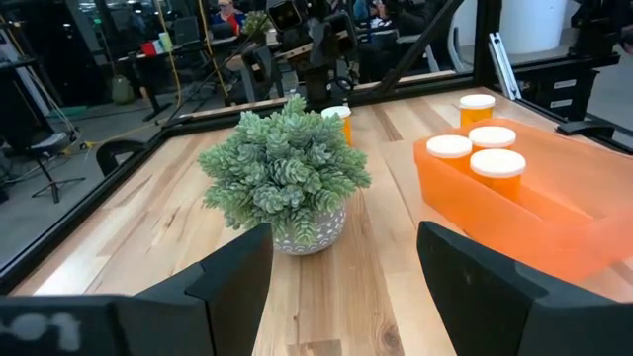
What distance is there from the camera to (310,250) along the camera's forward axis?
12.29 inches

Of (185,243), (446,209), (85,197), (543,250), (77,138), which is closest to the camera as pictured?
(543,250)

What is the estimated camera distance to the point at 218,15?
11.341 ft

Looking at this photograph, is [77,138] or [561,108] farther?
[77,138]

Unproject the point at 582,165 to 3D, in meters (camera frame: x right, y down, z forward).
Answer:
(0.249, -0.015, 0.300)

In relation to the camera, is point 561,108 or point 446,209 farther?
point 561,108

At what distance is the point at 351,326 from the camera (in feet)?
0.825

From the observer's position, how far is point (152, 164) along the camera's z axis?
61.5cm

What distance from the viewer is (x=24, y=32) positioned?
11.414 feet

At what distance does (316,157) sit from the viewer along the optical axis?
0.269m

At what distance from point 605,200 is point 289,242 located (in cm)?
29.2

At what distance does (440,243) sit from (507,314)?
28 millimetres

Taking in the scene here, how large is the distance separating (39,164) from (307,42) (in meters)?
4.014

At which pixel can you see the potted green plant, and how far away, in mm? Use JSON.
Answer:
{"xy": [285, 172], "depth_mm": 256}

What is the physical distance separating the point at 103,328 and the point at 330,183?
24.0 centimetres

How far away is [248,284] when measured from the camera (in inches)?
3.21

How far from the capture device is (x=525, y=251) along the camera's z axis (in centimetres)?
24.6

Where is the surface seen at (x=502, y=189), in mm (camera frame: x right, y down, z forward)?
(172, 7, 297)
